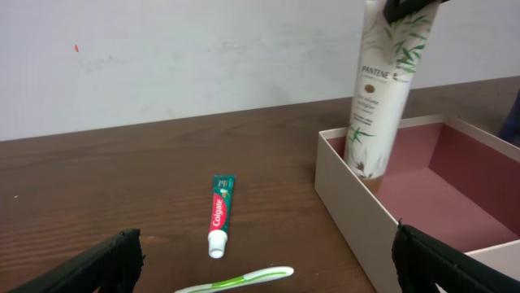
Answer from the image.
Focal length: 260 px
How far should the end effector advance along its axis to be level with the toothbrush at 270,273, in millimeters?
108 mm
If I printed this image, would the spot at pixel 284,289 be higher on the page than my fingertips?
No
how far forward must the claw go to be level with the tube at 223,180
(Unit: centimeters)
25.5 cm
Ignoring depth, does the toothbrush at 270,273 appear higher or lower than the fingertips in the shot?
Lower
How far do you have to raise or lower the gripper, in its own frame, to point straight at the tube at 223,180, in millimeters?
Down 141 mm
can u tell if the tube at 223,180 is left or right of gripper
Left
